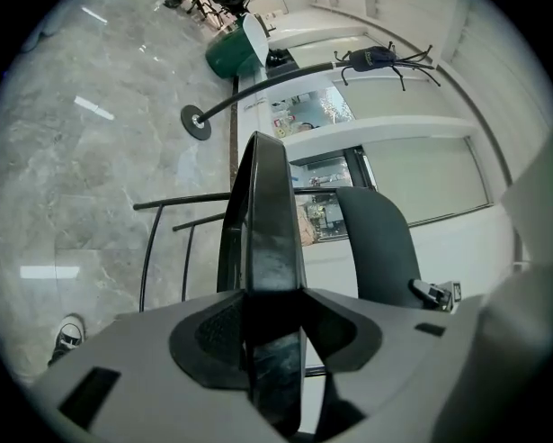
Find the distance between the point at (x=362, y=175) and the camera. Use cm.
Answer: 101.8 centimeters.
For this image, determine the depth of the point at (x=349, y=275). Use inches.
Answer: 29.8 inches.
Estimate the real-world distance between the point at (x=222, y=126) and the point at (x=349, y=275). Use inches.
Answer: 64.6 inches.
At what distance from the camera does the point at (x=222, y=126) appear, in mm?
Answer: 1119 millimeters.
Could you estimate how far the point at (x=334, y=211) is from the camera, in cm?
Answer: 115.3 centimeters.
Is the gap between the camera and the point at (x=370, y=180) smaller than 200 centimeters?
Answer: Yes.
